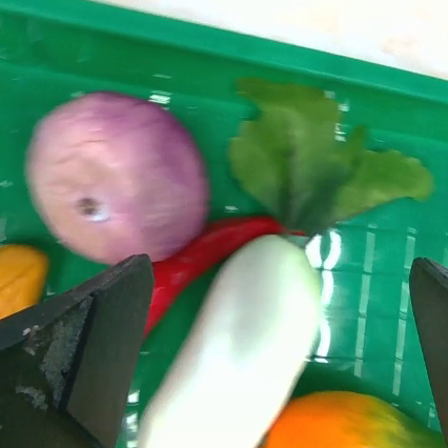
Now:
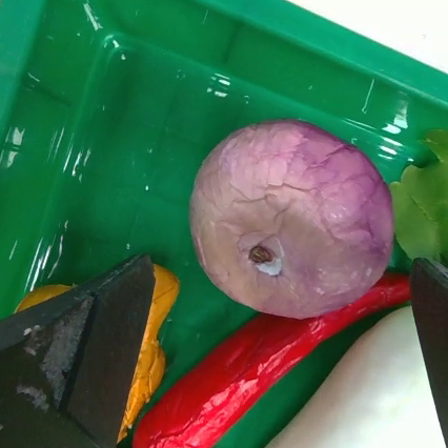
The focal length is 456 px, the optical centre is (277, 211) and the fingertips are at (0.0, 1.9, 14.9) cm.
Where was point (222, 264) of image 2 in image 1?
[62, 225]
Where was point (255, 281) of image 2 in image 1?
[90, 231]
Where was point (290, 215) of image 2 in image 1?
[100, 164]
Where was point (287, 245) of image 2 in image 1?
[106, 191]
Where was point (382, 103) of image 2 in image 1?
[186, 66]
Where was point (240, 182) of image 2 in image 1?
[54, 147]
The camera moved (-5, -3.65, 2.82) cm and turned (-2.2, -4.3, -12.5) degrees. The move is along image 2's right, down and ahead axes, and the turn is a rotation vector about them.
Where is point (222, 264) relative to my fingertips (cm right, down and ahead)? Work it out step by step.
Same point in image 1: (62, 225)
Lens distortion: small
Without the rotation = (62, 225) rotated by (2.2, 4.3, 12.5) degrees = (106, 166)
Shift in x = 106 - 222 = -116 px
Pixels from centre = 106 - 277 = -171 px
Depth = (focal length * move right - pixels from centre * move ahead) / shift = (456 * (-5) - (-171) * 2.82) / (-116) = (-2280 - (-482.22)) / (-116) = -1797.78 / (-116) = 15.5 cm
Right of the camera = (x - centre x) * depth / focal length = (222 - 277) * 15.5 / 456 = -1.9 cm
Down from the camera = (y - centre y) * depth / focal length = (264 - 211) * 15.5 / 456 = 1.8 cm
From the fingertips = (right, down, depth) - fingertips = (-1.9, 1.8, 15.5) - (0.0, 1.9, 14.9) = (-1.9, -0.1, 0.6) cm
Is that point where the fingertips would close? yes
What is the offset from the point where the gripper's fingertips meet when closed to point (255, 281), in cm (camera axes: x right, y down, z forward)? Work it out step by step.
Same point in image 1: (90, 231)
Lens distortion: small
Without the rotation = (90, 231) rotated by (2.2, 4.3, 12.5) degrees = (130, 177)
Shift in x = 130 - 255 = -125 px
Pixels from centre = 130 - 277 = -147 px
Depth = (focal length * move right - pixels from centre * move ahead) / shift = (456 * (-5) - (-147) * 2.82) / (-125) = (-2280 - (-414.54)) / (-125) = -1865.46 / (-125) = 14.9 cm
Right of the camera = (x - centre x) * depth / focal length = (255 - 277) * 14.9 / 456 = -0.7 cm
Down from the camera = (y - centre y) * depth / focal length = (281 - 211) * 14.9 / 456 = 2.3 cm
From the fingertips = (right, down, depth) - fingertips = (-0.7, 2.3, 14.9) - (0.0, 1.9, 14.9) = (-0.7, 0.4, 0.0) cm
Is that point where the fingertips would close? yes
